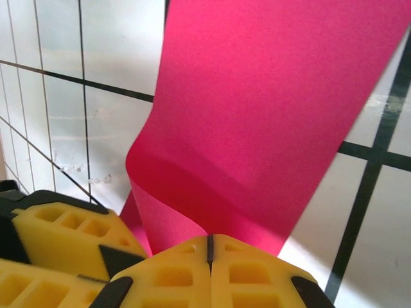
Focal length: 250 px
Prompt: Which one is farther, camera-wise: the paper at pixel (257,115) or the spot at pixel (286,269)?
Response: the paper at pixel (257,115)

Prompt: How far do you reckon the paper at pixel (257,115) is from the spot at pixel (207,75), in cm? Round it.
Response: 3cm

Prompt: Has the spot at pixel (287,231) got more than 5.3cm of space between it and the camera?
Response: yes

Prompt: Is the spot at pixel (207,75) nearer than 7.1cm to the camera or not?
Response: no

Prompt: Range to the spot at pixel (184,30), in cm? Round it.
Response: 12cm

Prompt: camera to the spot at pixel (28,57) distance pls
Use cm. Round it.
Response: 28cm

